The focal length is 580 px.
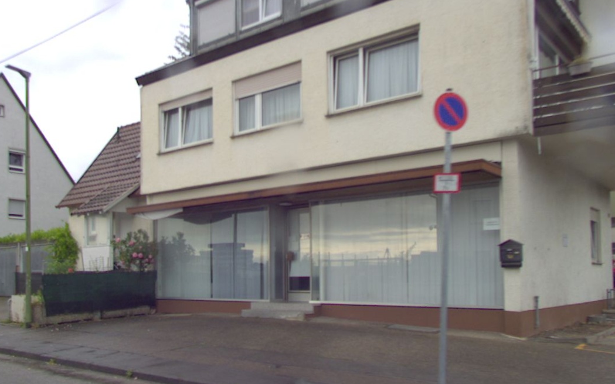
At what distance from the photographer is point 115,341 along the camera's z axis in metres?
10.7

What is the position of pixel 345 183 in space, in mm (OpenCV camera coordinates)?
(715, -149, 11661)

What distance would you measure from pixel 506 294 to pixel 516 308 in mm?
287

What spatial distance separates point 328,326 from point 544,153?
5.39 metres

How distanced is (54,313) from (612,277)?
15205mm

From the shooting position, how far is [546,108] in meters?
10.8

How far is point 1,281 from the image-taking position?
975 inches

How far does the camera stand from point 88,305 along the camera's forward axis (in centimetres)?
1424

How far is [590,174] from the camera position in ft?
49.8

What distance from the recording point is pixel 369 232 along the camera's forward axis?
12854 mm

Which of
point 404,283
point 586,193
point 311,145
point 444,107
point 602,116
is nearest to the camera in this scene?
point 444,107

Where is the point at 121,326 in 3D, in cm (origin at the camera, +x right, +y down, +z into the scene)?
(-434, 304, 1307)

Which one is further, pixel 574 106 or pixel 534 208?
pixel 534 208

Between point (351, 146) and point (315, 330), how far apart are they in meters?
3.82

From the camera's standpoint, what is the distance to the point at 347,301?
12.9m

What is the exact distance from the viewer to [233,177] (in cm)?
1448

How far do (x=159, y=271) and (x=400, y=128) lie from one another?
27.2 feet

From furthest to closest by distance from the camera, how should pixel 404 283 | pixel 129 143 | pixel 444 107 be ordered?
pixel 129 143 → pixel 404 283 → pixel 444 107

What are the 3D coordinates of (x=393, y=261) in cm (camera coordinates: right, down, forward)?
(178, 143, 1248)

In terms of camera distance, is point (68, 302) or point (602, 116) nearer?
point (602, 116)

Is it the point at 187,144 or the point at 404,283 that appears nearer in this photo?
the point at 404,283

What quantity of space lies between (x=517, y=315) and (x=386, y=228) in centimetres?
311

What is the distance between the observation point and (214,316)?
1420cm
